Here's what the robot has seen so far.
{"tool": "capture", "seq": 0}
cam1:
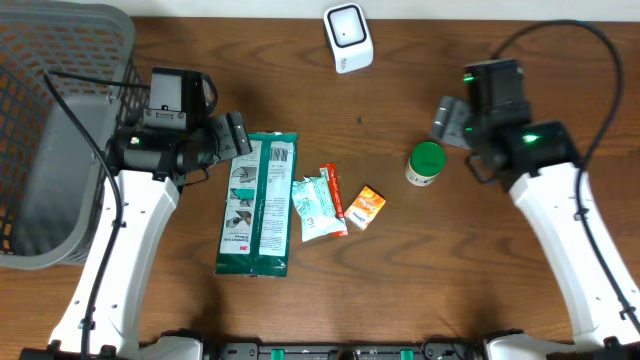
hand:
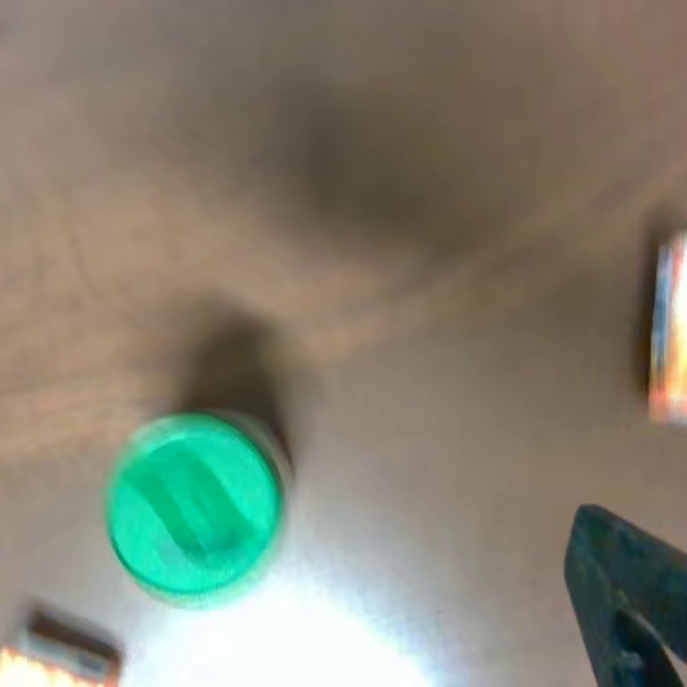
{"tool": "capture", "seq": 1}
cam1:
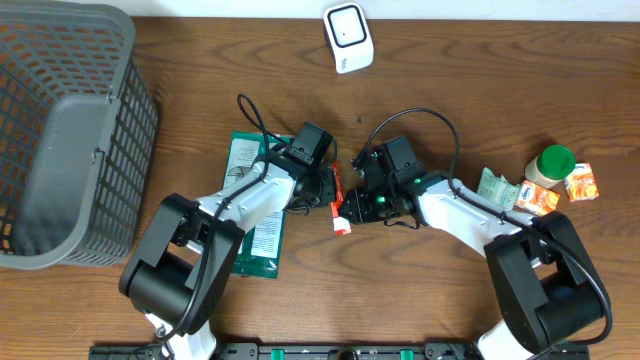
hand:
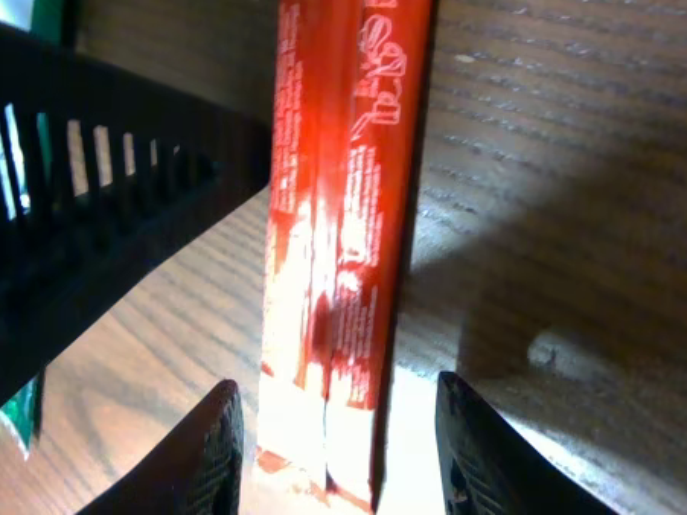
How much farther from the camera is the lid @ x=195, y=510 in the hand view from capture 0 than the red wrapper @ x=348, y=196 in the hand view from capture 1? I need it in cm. 13.7 cm
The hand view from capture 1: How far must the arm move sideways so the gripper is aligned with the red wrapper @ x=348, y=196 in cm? 0.4 cm to the right
